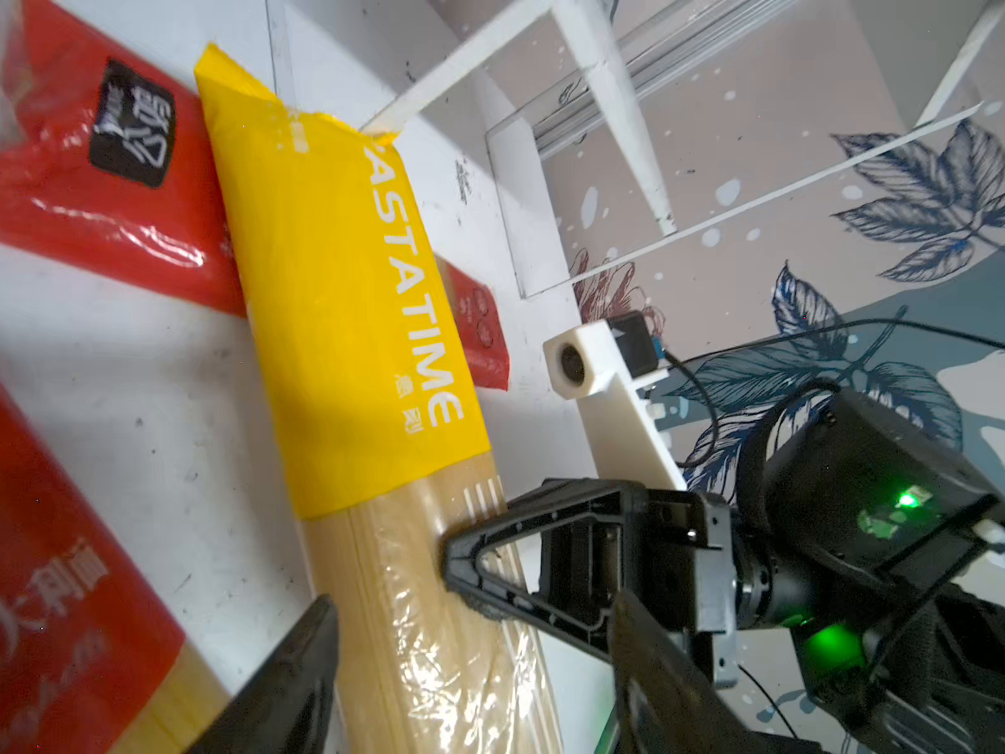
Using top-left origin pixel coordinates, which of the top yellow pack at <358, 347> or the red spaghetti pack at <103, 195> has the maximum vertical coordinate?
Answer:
The top yellow pack
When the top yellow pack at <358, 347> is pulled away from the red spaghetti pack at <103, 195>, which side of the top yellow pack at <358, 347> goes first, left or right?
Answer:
Right
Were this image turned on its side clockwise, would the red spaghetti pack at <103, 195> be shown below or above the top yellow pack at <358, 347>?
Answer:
Above
